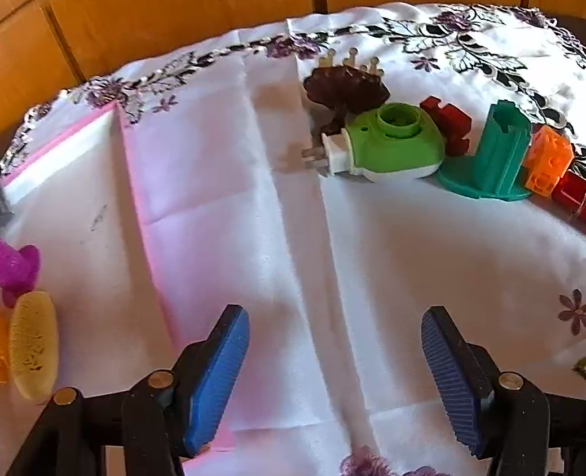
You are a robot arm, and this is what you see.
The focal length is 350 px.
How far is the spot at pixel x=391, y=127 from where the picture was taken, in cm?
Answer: Its depth is about 19.5 cm.
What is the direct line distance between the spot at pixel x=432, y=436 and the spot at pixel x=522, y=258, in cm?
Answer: Roughly 11.8 cm in a straight line.
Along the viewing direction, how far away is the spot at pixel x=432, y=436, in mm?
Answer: I'd say 132 mm.
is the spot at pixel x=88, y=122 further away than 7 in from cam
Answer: yes
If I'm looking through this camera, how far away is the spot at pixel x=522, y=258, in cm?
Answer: Looks like 17.5 cm.
